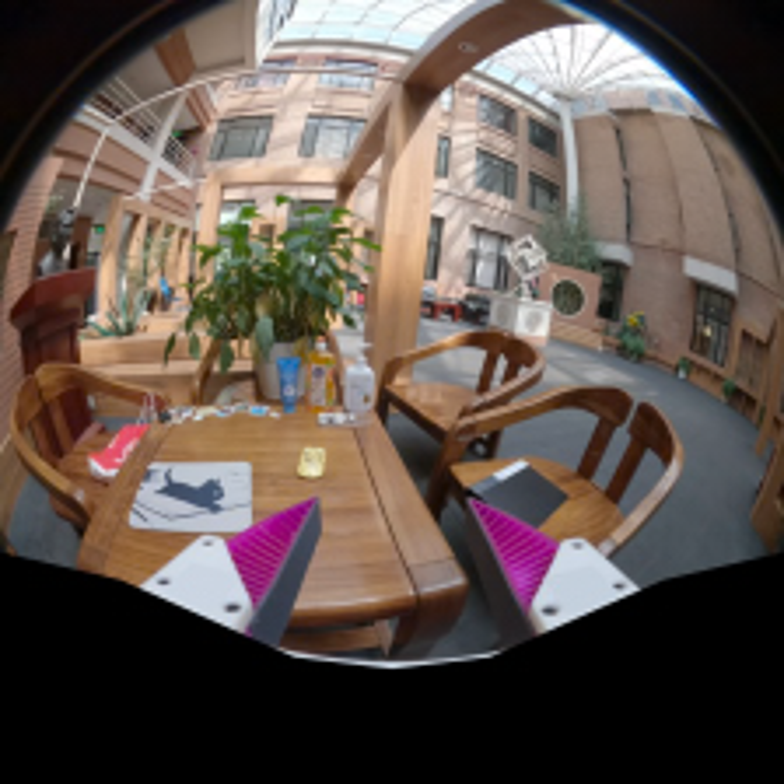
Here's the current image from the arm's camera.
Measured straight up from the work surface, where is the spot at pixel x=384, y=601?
0 millimeters.
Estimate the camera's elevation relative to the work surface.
397 millimeters.
